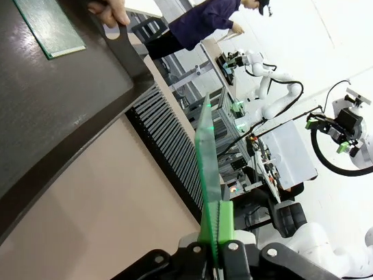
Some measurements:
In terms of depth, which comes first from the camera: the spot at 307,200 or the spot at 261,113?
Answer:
The spot at 261,113
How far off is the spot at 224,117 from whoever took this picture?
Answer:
7.2 feet
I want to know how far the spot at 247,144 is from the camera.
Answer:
8.1 feet
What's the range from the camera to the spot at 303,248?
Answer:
2.1 feet
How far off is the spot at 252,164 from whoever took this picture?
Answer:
8.3 feet
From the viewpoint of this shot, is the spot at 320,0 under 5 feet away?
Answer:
No
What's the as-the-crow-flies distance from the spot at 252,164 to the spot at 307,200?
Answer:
6.1 feet
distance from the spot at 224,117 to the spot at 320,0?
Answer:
9.5 feet
